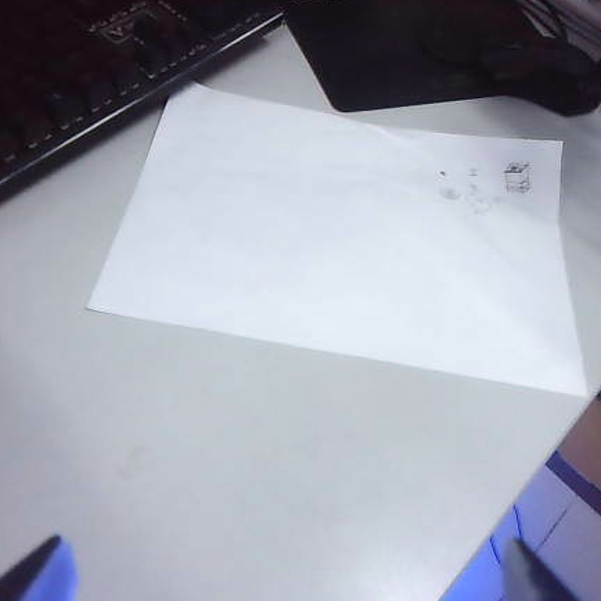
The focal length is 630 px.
To reach the keyboard located at (x=18, y=57), the paper located at (x=288, y=225) would have to move horizontally in the image, toward the left.
Toward the keyboard located at (x=18, y=57), the paper located at (x=288, y=225) must move in the image in this vertical direction: up.
